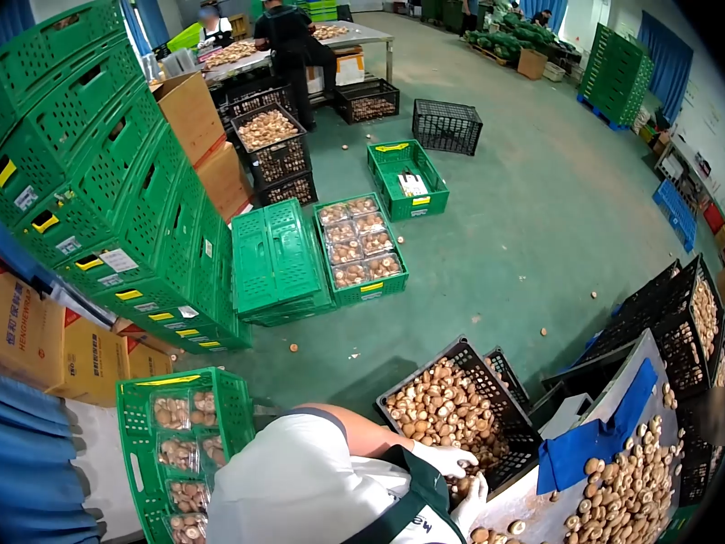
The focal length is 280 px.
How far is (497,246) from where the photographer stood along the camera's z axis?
166.4 centimetres

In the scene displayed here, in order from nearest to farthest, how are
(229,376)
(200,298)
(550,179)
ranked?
1. (229,376)
2. (200,298)
3. (550,179)

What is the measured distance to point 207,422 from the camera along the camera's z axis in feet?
2.104

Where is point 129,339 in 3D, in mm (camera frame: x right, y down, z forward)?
(-1151, 343, 997)

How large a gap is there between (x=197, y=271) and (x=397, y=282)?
0.964m

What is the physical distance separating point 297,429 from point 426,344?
1231mm

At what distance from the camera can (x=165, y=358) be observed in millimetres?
1261

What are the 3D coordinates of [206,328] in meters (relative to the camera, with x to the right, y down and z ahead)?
(-0.674, 0.247, 1.062)

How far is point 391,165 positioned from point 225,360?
1.689 m

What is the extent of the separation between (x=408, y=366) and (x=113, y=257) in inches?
52.41

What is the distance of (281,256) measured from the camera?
1287mm

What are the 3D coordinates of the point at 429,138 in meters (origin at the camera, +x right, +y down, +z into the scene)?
(0.570, -1.089, 2.061)

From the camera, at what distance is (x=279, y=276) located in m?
1.220

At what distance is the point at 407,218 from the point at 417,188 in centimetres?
26.6

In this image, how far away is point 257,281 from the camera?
47.69 inches

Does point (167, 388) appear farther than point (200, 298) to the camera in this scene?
No

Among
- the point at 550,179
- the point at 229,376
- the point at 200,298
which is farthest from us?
the point at 550,179

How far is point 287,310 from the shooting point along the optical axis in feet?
4.064

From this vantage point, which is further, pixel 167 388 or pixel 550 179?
pixel 550 179

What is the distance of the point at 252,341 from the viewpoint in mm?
1386

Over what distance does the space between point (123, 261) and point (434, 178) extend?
177.7 cm

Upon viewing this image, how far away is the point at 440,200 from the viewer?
1.702m
